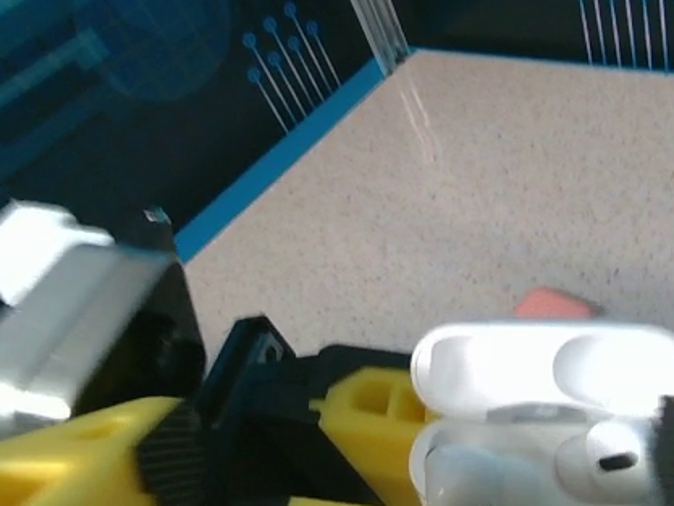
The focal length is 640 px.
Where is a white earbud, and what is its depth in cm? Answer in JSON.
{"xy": [603, 466], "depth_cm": 12.2}
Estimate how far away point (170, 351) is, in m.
0.129
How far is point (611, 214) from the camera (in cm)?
55.2
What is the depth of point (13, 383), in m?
0.100
